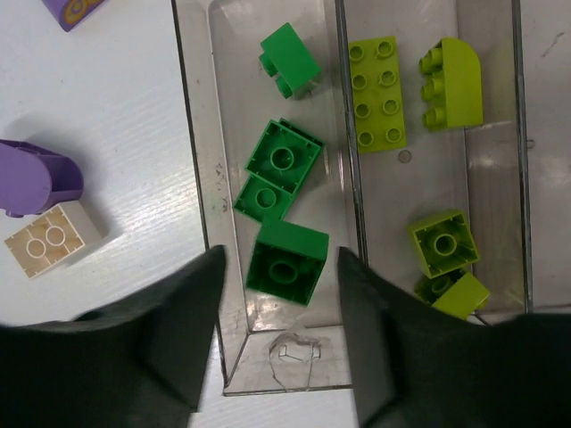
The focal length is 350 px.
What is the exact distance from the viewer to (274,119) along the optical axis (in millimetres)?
227

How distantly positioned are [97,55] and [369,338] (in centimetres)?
25.0

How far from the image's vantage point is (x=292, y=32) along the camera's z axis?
0.188m

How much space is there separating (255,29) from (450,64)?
0.390ft

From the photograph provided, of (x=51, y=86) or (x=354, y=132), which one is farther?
(x=51, y=86)

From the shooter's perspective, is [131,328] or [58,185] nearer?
[131,328]

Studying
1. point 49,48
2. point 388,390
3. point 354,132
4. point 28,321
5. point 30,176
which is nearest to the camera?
point 388,390

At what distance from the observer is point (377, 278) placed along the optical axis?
106mm

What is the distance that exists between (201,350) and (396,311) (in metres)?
0.058

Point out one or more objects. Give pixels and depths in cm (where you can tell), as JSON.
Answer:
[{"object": "legos", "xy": [284, 268]}, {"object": "dark green lego", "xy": [290, 249]}, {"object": "containers", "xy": [213, 178], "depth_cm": 20.0}]

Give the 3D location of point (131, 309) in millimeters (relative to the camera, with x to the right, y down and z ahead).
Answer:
(-37, 22, 80)

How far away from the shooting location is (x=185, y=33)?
0.174m

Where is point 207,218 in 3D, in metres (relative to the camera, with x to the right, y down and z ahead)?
(-0.044, 0.003, 0.180)

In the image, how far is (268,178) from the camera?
0.197 metres

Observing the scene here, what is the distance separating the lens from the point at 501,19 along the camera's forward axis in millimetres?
167

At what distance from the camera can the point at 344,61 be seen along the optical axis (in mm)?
163

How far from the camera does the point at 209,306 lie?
0.356 feet

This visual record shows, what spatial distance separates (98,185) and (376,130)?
187mm
